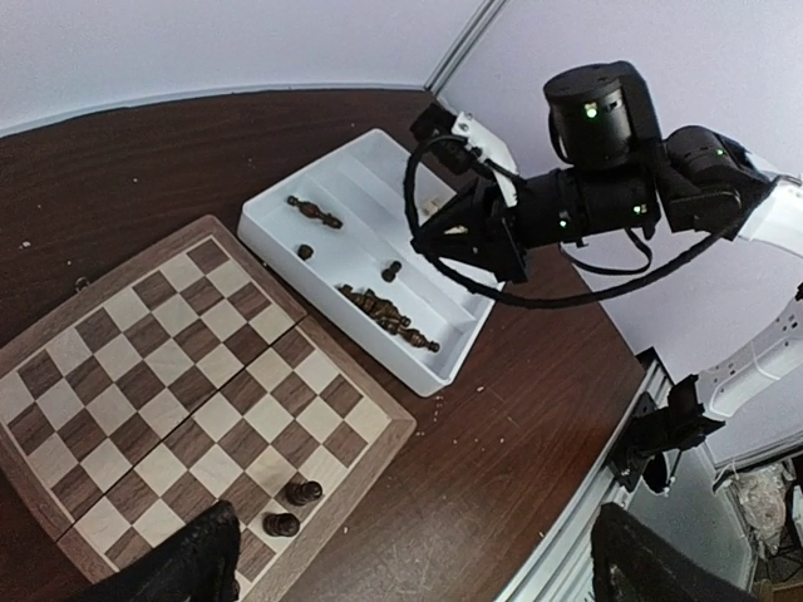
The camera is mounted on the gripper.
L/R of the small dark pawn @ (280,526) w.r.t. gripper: Left
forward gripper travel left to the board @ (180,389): 17.5 centimetres
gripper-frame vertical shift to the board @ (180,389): Down by 8.6 centimetres
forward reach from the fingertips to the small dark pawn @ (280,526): 9.8 centimetres
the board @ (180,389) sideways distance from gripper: Left by 18.2 centimetres
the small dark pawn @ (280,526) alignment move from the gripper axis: Left by 8.7 centimetres, then down by 13.6 centimetres
